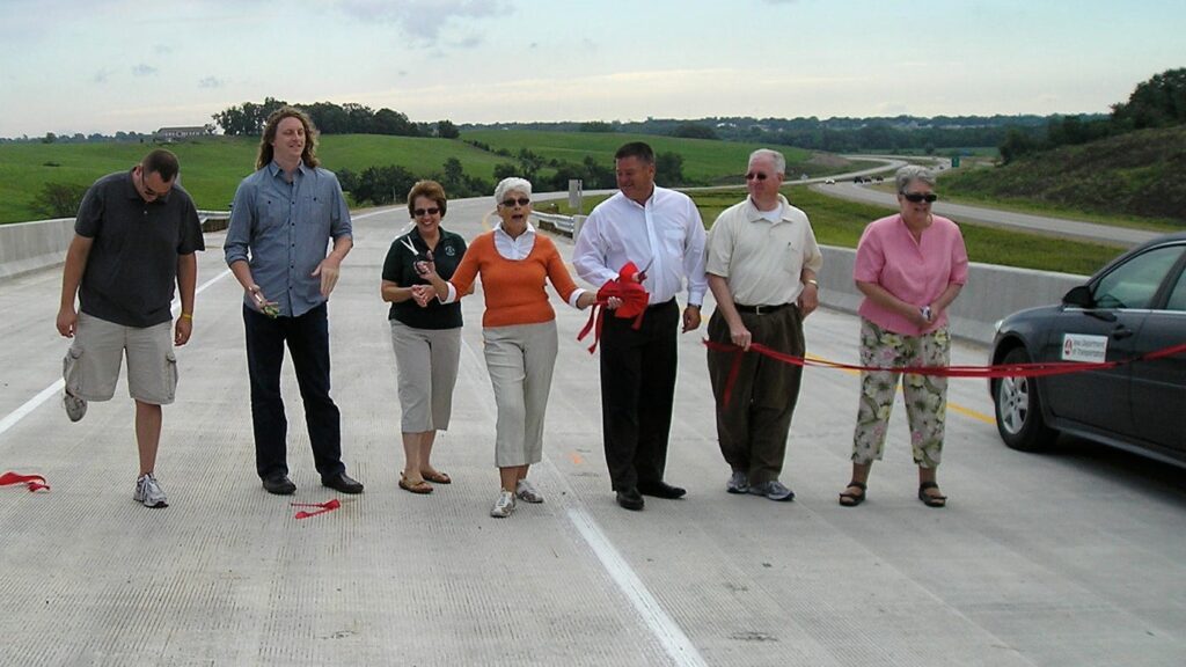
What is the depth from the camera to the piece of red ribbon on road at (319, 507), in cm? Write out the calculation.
Edges: (294, 511), (340, 506)
Actual span parallel to the image plane ≈ 26.3 cm
Apparent span = √((340 - 294)² + (511 - 506)²) = 46 px
Focal length ≈ 1380 px
Depth = focal length · actual span / apparent span = 1380 · 26.3 / 46 = 789.0 cm
